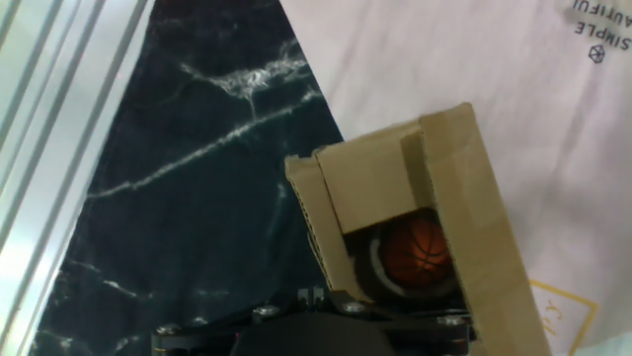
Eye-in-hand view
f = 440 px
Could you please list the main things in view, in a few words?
Cardboard box, small basketball, pale printed sheet, dark marble-patterned surface, pale ridged strip, black gripper
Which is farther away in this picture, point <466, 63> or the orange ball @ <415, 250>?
point <466, 63>
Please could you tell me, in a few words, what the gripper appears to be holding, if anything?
Nothing that can be seen
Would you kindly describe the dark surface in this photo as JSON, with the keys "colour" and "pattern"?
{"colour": "dark blue-green or black", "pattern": "white marble-like veins"}
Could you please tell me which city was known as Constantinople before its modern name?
Istanbul
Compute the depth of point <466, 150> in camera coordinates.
28.1 cm
